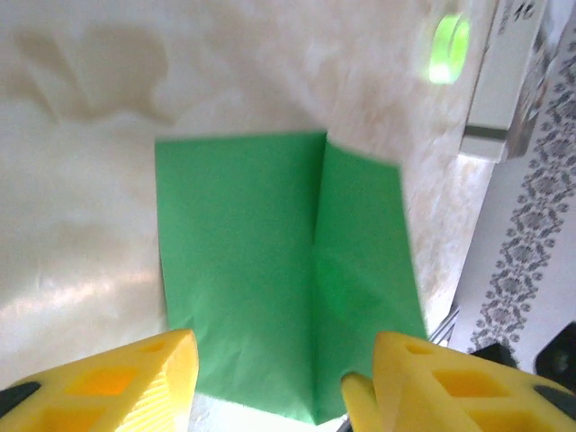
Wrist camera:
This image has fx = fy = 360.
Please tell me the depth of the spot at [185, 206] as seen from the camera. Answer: roughly 13.2 centimetres
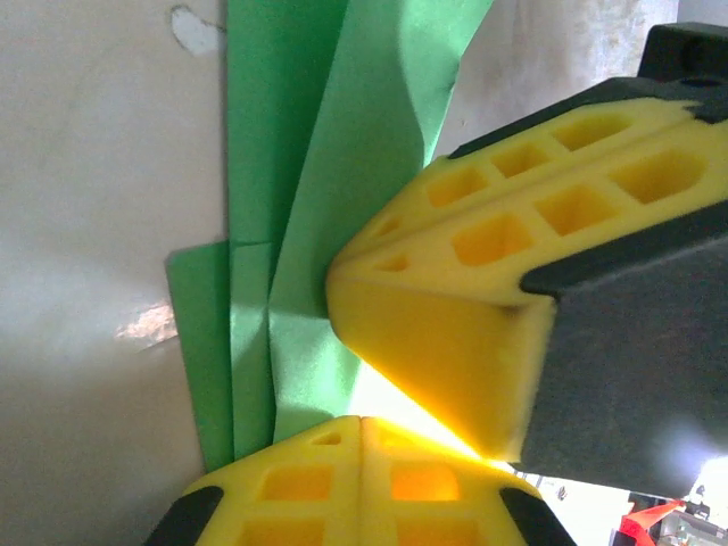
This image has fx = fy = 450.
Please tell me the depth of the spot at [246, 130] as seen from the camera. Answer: roughly 6.7 centimetres
